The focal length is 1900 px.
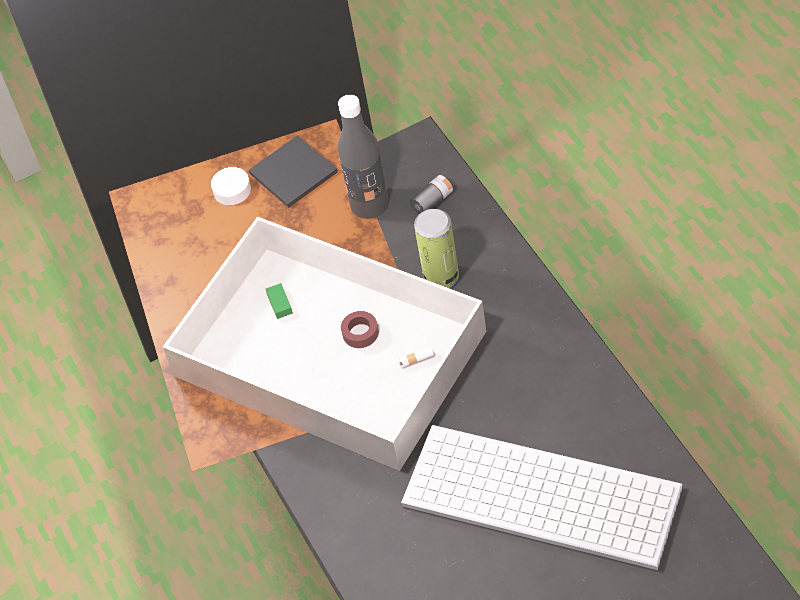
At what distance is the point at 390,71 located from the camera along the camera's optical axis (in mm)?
4003

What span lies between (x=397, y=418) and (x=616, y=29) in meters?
1.574

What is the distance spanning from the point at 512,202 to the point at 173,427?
80.4 cm

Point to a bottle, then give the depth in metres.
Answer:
(361,162), 2.804 metres

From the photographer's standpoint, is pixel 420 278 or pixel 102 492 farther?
pixel 102 492

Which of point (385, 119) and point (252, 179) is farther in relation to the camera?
point (385, 119)

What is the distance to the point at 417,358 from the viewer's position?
107.38 inches

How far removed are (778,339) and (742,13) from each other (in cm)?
83.4

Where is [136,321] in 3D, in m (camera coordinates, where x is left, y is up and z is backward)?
(0.488, -0.040, -3.523)

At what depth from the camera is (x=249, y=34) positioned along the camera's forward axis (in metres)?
3.150

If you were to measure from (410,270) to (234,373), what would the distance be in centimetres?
33.3

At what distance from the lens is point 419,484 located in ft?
8.529

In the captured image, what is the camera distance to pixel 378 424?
2.682m

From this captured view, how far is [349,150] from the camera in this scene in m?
2.793

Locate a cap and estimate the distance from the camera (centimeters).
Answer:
[231, 186], 295.2 centimeters

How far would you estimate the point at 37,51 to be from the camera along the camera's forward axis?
2955mm

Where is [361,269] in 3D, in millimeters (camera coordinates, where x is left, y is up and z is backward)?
(57, 45, -2794)

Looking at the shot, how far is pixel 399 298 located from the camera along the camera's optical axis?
2803 millimetres

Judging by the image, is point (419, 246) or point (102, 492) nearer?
point (419, 246)
